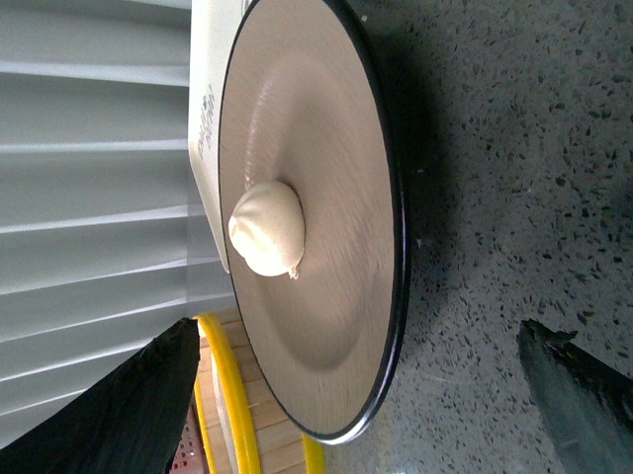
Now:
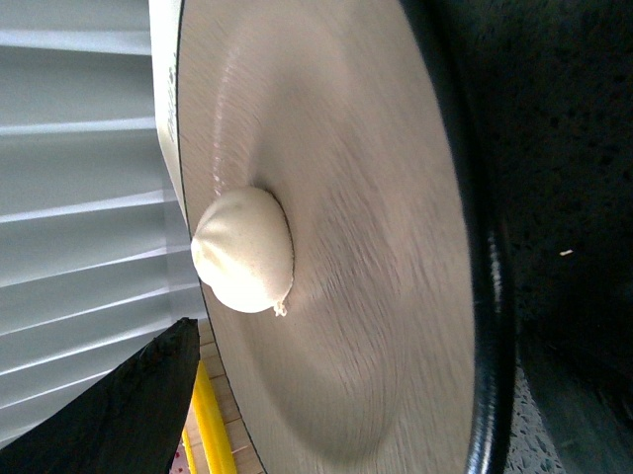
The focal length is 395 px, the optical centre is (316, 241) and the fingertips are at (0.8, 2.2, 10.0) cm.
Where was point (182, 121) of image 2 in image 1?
[223, 134]
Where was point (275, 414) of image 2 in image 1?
[287, 355]
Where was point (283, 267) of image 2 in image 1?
[297, 237]
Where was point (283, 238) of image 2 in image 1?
[298, 216]
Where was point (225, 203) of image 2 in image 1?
[256, 190]
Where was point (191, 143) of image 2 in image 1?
[229, 151]
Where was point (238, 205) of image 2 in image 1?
[266, 191]
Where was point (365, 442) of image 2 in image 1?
[348, 348]
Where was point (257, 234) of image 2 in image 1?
[279, 212]
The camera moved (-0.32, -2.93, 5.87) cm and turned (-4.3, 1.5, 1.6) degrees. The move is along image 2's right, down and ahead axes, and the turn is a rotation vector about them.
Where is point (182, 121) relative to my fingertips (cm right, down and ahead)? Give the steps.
In image 1: (223, 134)
Lens distortion: small
Without the rotation = (223, 134) rotated by (4.3, -1.5, -1.6) degrees = (206, 104)
Shift in x = 206 - 182 = 24 px
Pixels from centre = 206 - 316 = -110 px
Depth = (focal length * move right - pixels from centre * move ahead) / shift = (395 * (-0.32) - (-110) * 5.87) / 24 = (-126.4 - (-645.7)) / 24 = 519.3 / 24 = 21.6 cm
Right of the camera = (x - centre x) * depth / focal length = (182 - 316) * 21.6 / 395 = -7.3 cm
Down from the camera = (y - centre y) * depth / focal length = (121 - 241) * 21.6 / 395 = -6.6 cm
Offset = (right, down, depth) - fingertips = (-7.3, -6.6, 21.6) - (0.8, 2.2, 10.0) = (-8.1, -8.8, 11.6) cm
If I closed now, would that point be between the fingertips? no
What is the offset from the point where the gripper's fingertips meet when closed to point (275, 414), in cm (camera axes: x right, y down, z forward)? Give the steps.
In image 1: (287, 355)
Lens distortion: small
Without the rotation = (287, 355) rotated by (4.3, -1.5, -1.6) degrees = (280, 325)
Shift in y = 325 - 414 = -89 px
Pixels from centre = 325 - 241 = 84 px
Depth = (focal length * move down - pixels from centre * move ahead) / shift = (395 * (-2.93) - 84 * 5.87) / (-89) = (-1157.35 - 493.08) / (-89) = -1650.43 / (-89) = 18.5 cm
Right of the camera = (x - centre x) * depth / focal length = (275 - 316) * 18.5 / 395 = -1.9 cm
Down from the camera = (y - centre y) * depth / focal length = (414 - 241) * 18.5 / 395 = 8.1 cm
Offset = (right, down, depth) - fingertips = (-1.9, 8.1, 18.5) - (0.8, 2.2, 10.0) = (-2.7, 5.9, 8.5) cm
If I closed now, would that point be between the fingertips? no
